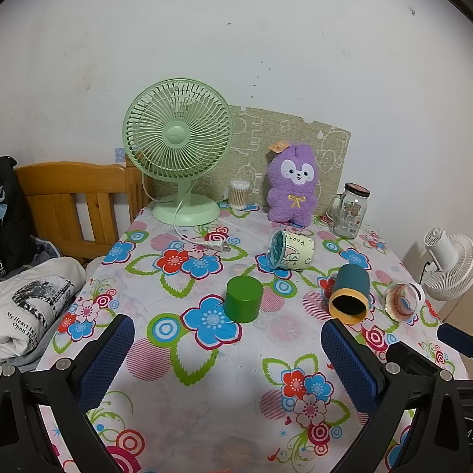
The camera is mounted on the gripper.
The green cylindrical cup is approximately 4.7 centimeters in width.
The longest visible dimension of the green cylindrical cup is 6.7 centimeters.
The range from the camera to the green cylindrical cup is 27.9 centimeters.
